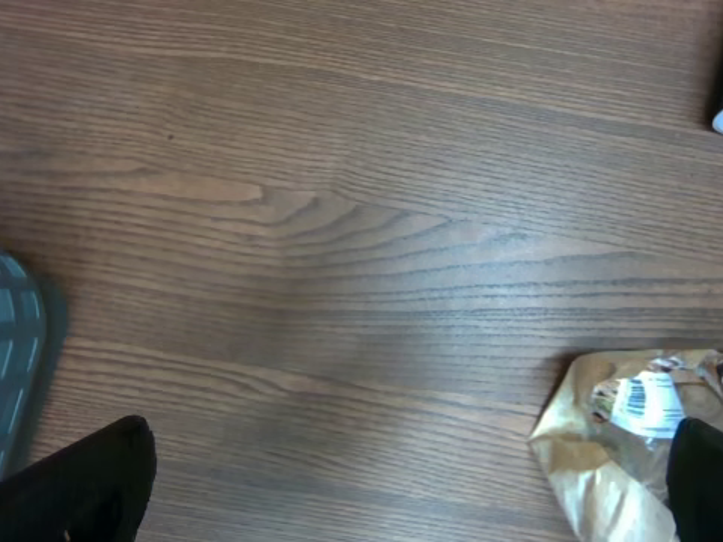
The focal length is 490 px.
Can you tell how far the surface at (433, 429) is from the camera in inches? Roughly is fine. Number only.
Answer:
13
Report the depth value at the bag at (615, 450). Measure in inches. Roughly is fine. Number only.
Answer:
12
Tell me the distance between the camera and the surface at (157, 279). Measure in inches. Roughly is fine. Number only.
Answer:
14
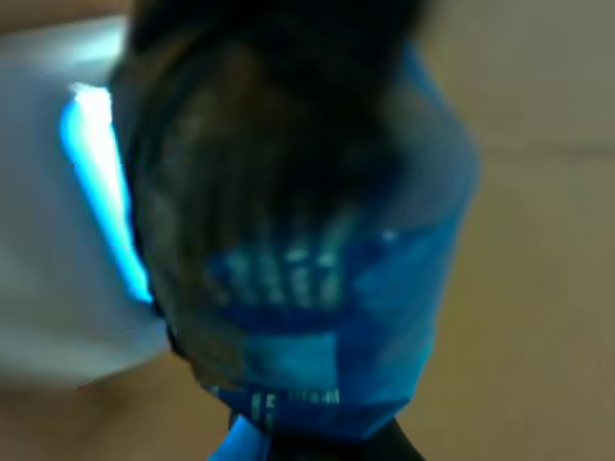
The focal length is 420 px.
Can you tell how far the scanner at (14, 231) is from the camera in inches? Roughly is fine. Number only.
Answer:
4
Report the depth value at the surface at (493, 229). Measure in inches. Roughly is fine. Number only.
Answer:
9
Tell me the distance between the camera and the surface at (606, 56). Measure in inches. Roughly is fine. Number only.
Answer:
7
